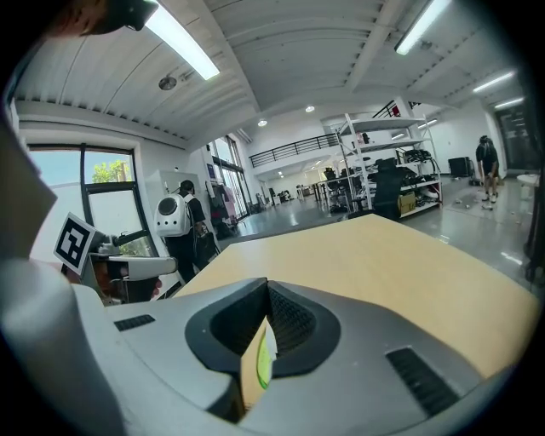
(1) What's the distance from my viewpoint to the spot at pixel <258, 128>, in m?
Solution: approximately 4.325 metres
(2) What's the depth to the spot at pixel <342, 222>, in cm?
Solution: approximately 71.9 centimetres
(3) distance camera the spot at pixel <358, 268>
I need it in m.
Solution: approximately 0.324 metres
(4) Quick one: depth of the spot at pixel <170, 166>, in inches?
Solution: approximately 82.7 inches
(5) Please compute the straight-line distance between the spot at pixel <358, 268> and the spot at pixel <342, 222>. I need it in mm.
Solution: approximately 450 millimetres
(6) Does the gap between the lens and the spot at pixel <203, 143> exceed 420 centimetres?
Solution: no
